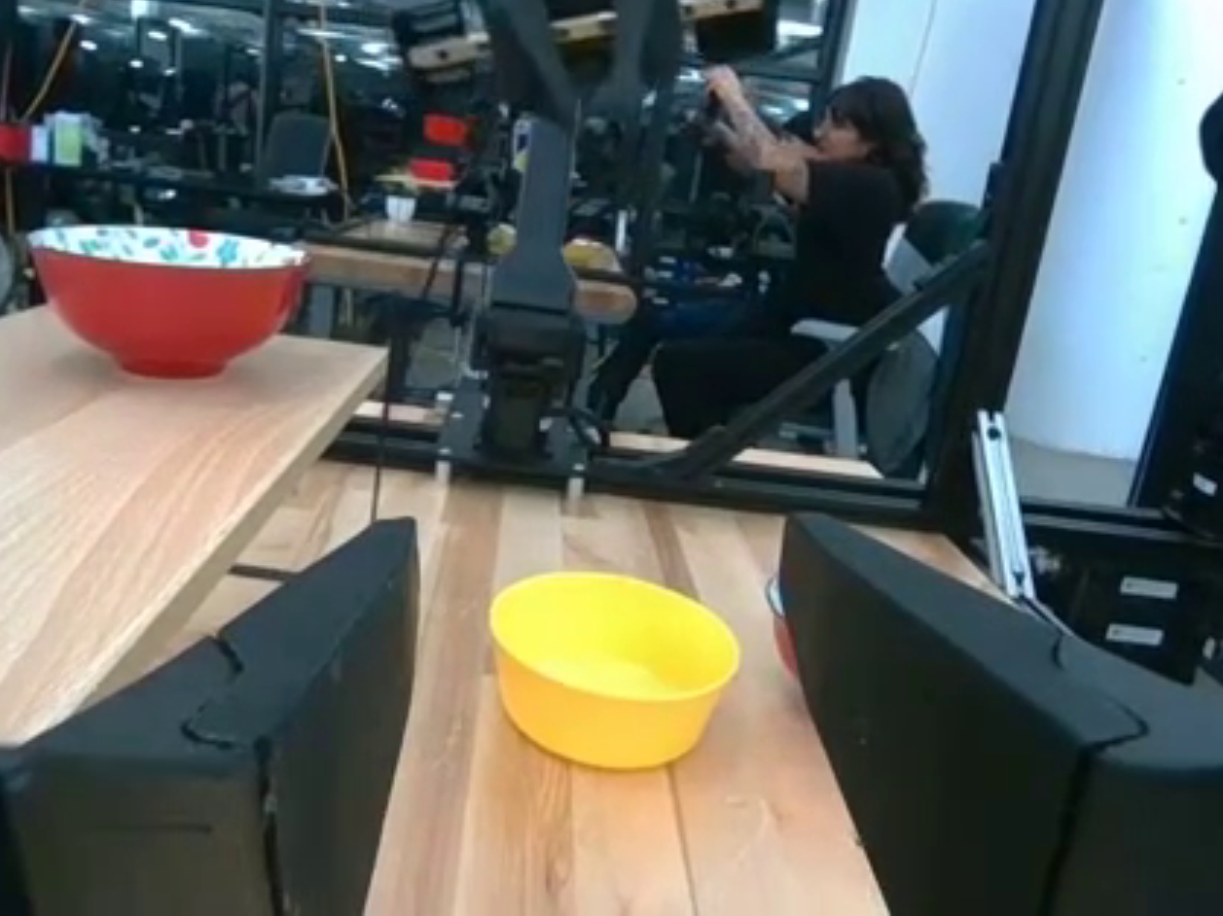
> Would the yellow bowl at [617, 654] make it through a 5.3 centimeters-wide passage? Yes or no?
No
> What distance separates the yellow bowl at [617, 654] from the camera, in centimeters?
Maybe 50.5 centimeters.
